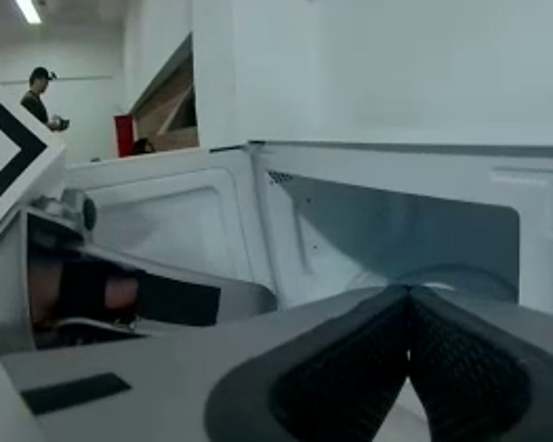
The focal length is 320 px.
What's the range from the camera to the point at (x=448, y=106)?
=> It's about 40.0 cm away.
Please estimate how far the point at (x=196, y=91) lies from the point at (x=551, y=196).
=> It comes to 98.6 cm.
Please report the distance between the lens and the point at (x=196, y=91).
=> I'd say 94.3 cm.
Which one is less deep in the scene, the point at (x=152, y=55) or the point at (x=551, y=196)?
=> the point at (x=551, y=196)
Is the point at (x=308, y=7) at a shallower depth than the point at (x=526, y=116)? Yes or no?
=> no
What's the camera's distance to the point at (x=503, y=325)?
=> About 7.3 cm.
How much distance lies between the point at (x=152, y=55) and the point at (x=308, y=7), point to point?
=> roughly 187.0 cm
